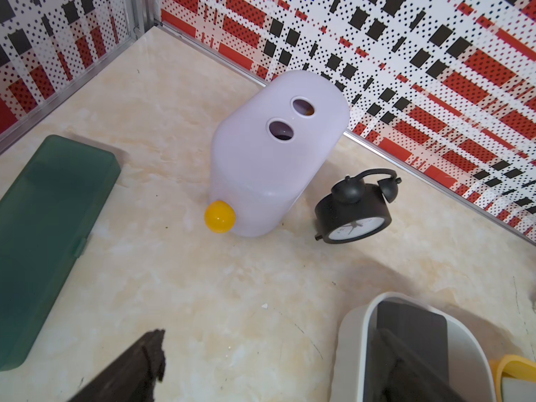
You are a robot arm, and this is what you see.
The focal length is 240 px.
<question>From the camera's view, does putting your hand on the right side of the black alarm clock at (352, 213) and pushing move the black alarm clock at (352, 213) toward the yellow ball at (220, 215)?</question>
<answer>yes</answer>
<question>To tow the yellow ball at (220, 215) over to the black alarm clock at (352, 213), which way should the robot drag it, right or left?</question>
<answer>right</answer>
